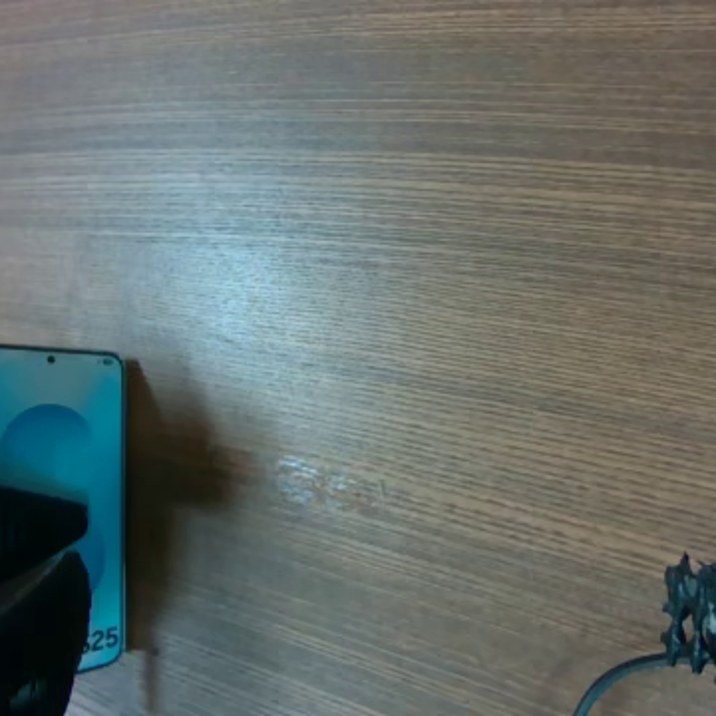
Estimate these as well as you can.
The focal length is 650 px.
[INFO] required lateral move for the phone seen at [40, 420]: Left.
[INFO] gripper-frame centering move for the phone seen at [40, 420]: Left 6.1 inches, then down 2.7 inches.
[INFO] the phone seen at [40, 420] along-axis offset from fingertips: 6.6 inches.
